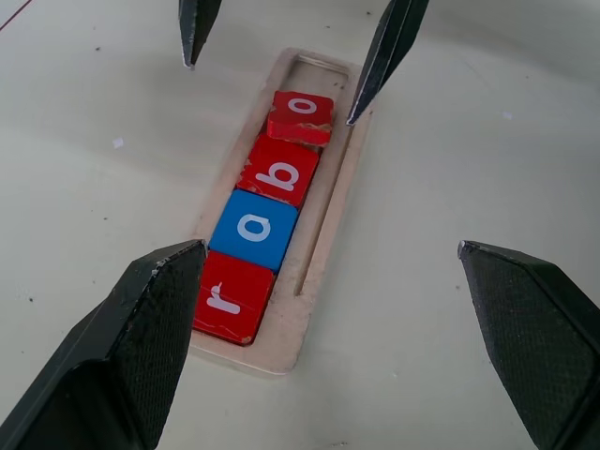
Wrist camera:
<question>How far is the wooden tray near (325,235) from me, looking through this camera?</question>
<answer>16.7 centimeters</answer>
<question>Depth difference? pixel (362,203) vs. pixel (495,326).</question>
<answer>9.6 centimeters</answer>
<question>Give me the range from the camera to pixel (436,154).</question>
<answer>19.6 centimeters</answer>
<question>Under 11 centimeters from the camera, pixel (132,151)?</question>
<answer>No</answer>
<question>depth of pixel (199,202)</question>
<answer>17.7 centimeters</answer>
<question>which one is more distant pixel (327,218) or pixel (232,306)</question>
<answer>Pixel (327,218)</answer>
